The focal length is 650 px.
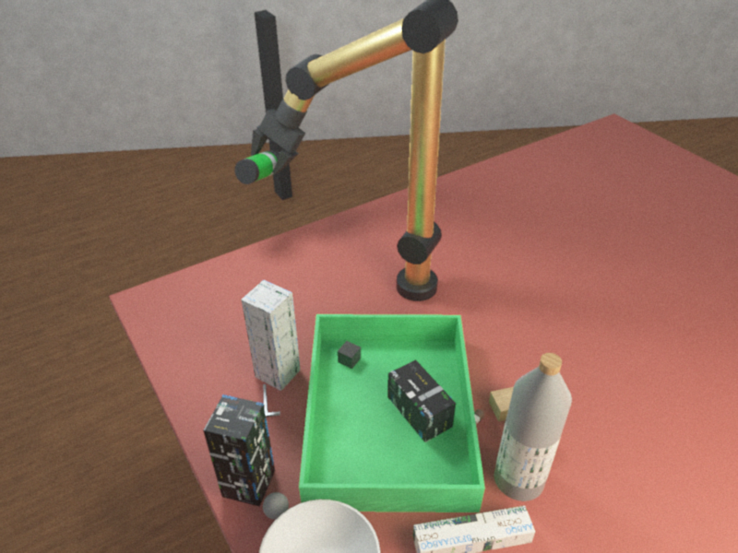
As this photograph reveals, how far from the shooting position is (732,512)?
1.097 metres

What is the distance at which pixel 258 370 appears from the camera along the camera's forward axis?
129.7cm

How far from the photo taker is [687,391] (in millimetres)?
1294

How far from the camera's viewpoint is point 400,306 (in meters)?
1.480

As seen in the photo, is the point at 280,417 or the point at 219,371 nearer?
the point at 280,417

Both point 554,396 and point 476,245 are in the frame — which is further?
point 476,245

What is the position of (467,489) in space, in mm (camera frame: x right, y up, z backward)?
(159, -346, -1053)

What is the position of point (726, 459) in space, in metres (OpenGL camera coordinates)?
(0.646, -0.331, -1.176)

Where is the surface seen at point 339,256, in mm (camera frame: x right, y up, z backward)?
(-72, 49, -1616)

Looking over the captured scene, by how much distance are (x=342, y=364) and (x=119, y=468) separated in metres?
0.993

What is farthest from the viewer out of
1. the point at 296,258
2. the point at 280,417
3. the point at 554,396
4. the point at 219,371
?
the point at 296,258

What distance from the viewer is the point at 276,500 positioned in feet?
3.512

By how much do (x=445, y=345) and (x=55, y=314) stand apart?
1699mm

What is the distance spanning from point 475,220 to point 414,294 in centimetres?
36.5

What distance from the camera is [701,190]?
1836 millimetres

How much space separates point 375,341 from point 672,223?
895 millimetres

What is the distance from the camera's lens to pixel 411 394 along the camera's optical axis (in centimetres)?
119.3

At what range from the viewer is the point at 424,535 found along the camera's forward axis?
103.0cm

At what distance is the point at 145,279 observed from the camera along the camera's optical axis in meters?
2.585

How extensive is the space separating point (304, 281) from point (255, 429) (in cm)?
57.4

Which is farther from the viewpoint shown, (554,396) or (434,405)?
(434,405)

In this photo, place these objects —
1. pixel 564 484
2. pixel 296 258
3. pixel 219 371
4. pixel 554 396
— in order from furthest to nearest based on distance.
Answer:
1. pixel 296 258
2. pixel 219 371
3. pixel 564 484
4. pixel 554 396

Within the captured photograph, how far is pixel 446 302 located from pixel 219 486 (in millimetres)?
651
